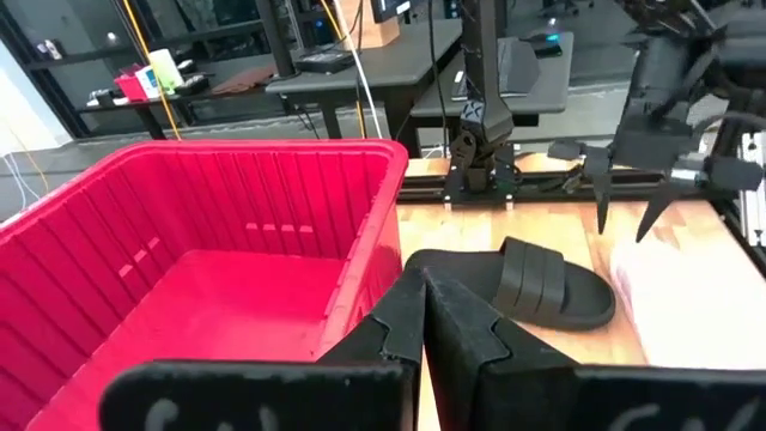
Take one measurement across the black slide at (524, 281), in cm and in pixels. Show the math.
Real span ≈ 25.2 cm
Edge pixels: (424, 250), (615, 310)
Apparent span = √((615 − 424)² + (310 − 250)²) = 200 px
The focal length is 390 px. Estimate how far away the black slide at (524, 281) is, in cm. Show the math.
Depth = focal length × real span / apparent span = 390 × 25.2 / 200 = 49.1 cm
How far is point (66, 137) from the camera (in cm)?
480.2
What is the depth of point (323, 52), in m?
1.186
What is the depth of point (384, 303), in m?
0.080
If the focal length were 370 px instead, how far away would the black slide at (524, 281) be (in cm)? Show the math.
Depth = focal length × real span / apparent span = 370 × 25.2 / 200 = 46.6 cm
